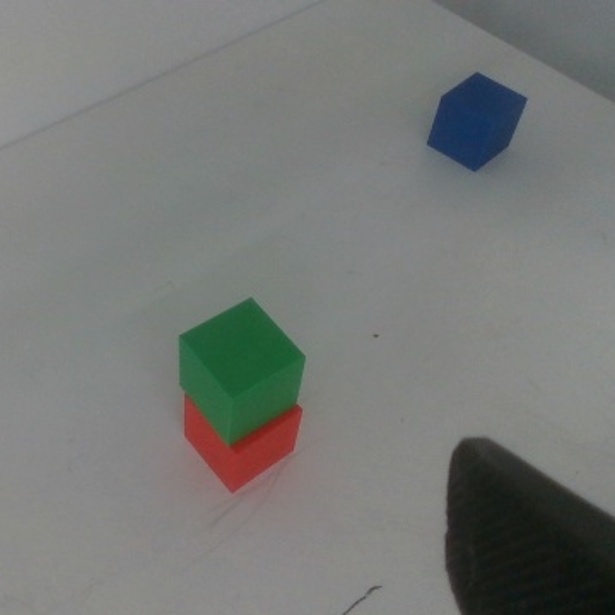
how much further forward from the gripper tips to the small matte bright-red cube at (x=240, y=460)
[inches] Just the number.

11.1

Along the line the hand is pointing, how far ahead of the fingertips does the small matte green cube at (x=240, y=359) lie, in inches? Just the number.

10.5

What's the horizontal offset of the small matte bright-red cube at (x=240, y=460) from the tool tip in this view, in inches?

right 0.9

Looking at the image, is the small matte green cube at (x=240, y=359) situated on the gripper's left or right?

right

